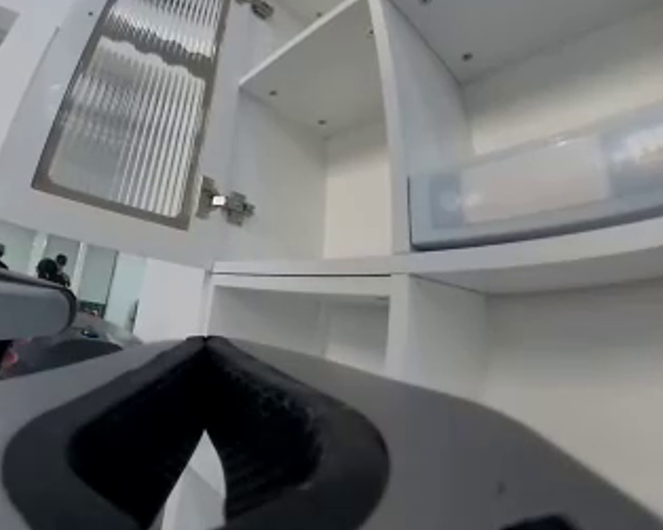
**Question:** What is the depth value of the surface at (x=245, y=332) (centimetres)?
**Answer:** That's 45.9cm.

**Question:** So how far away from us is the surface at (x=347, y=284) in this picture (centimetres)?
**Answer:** Around 28.2cm.

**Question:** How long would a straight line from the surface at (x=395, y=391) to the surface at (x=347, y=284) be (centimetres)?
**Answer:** Looks like 19.3cm.

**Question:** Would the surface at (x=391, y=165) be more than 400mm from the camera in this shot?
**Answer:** No.

